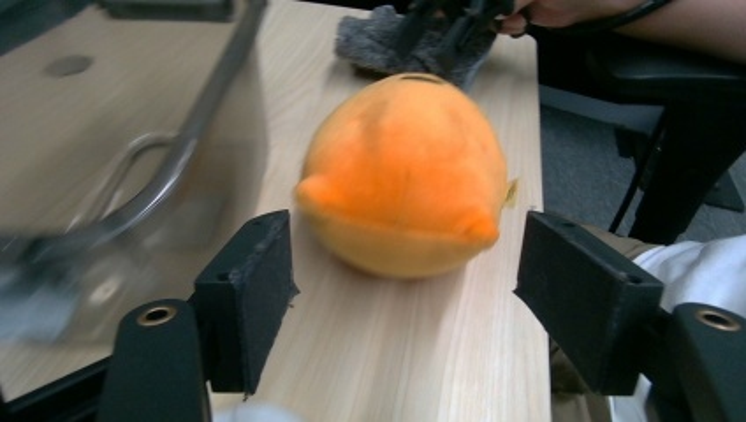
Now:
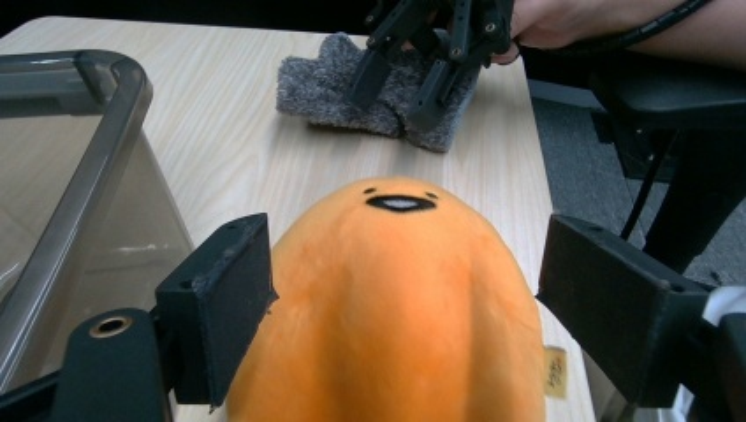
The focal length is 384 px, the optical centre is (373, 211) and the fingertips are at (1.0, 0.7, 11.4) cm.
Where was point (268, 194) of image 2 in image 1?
[319, 116]
